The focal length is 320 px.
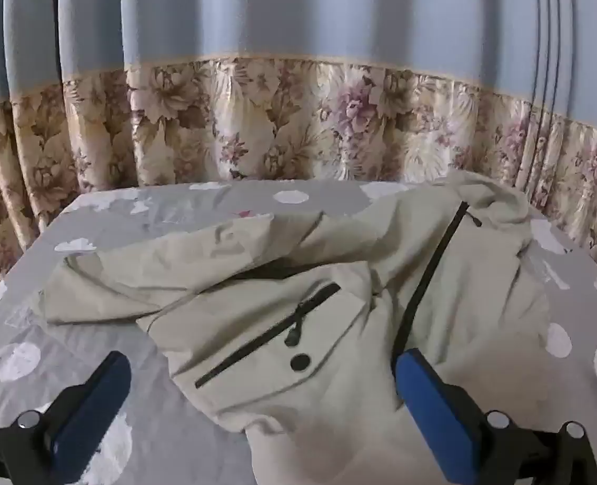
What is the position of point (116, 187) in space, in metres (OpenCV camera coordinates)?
(-0.394, -0.125, 0.624)

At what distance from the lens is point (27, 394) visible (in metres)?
0.192

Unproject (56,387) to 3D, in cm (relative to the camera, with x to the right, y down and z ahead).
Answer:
(-21.4, 12.9, 20.8)

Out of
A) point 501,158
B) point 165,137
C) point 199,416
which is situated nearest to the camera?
point 199,416

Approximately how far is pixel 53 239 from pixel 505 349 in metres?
0.601

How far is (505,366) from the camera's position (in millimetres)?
191

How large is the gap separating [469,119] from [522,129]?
0.549 feet

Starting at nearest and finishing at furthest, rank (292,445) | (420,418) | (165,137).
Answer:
(420,418), (292,445), (165,137)

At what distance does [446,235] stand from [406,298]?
13.7 cm

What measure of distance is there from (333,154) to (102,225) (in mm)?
496

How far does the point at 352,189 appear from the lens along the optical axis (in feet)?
1.984

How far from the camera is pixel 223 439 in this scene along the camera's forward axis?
0.200m

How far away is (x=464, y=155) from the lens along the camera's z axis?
68.6 centimetres

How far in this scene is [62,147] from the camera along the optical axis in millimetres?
569

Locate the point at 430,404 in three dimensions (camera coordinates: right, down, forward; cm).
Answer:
(4.2, 4.8, 8.5)

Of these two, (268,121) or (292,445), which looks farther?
(268,121)

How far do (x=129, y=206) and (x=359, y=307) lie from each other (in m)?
0.449

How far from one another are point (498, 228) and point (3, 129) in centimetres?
98.3

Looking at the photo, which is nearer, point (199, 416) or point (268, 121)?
point (199, 416)

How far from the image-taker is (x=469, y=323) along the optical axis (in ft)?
0.917

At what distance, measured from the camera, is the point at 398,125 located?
2.391 feet

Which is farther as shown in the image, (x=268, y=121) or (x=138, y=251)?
(x=268, y=121)

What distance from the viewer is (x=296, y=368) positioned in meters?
0.221
